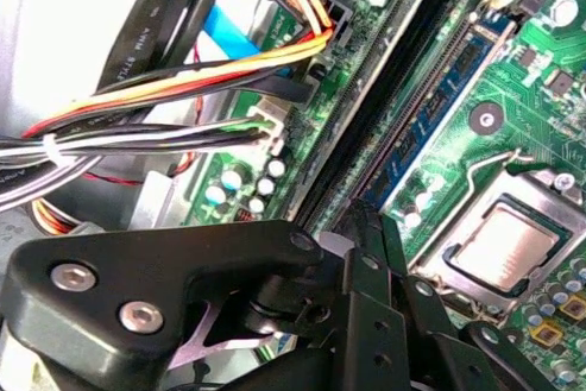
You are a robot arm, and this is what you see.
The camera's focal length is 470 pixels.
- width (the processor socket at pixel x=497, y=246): 5.6 centimeters
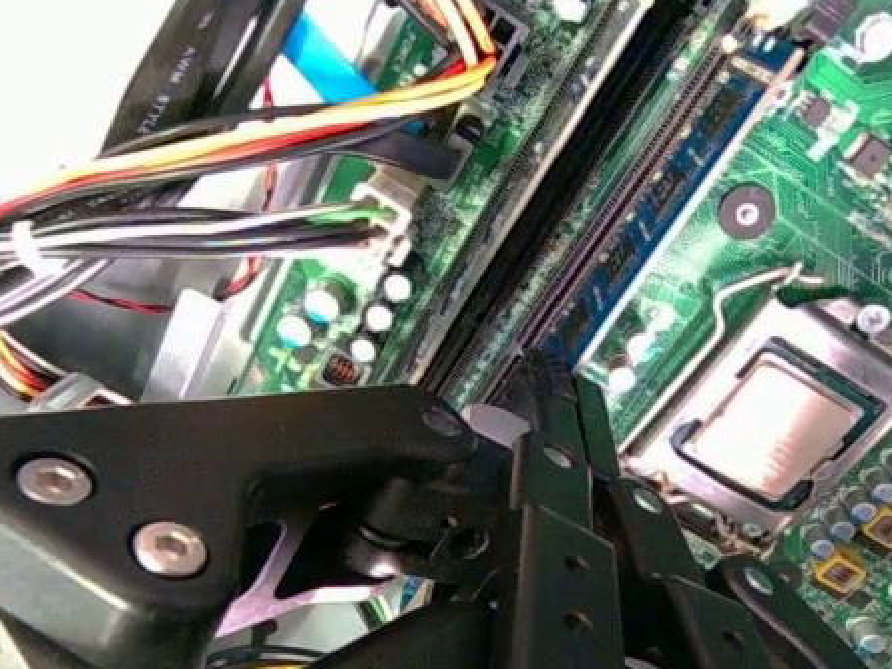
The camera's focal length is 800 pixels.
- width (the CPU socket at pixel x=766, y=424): 5.7 centimeters
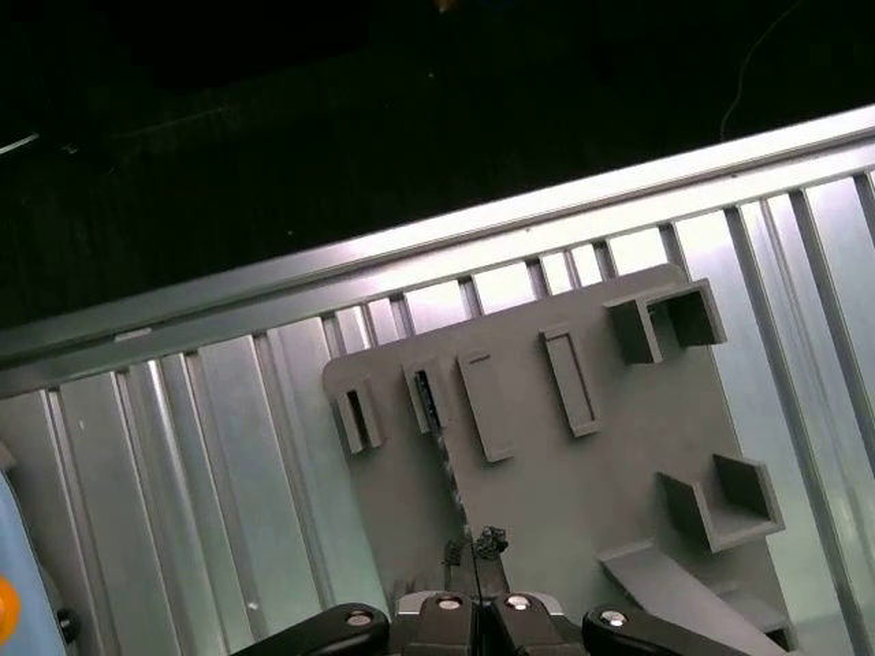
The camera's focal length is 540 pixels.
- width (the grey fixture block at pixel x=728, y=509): 5.0 centimeters
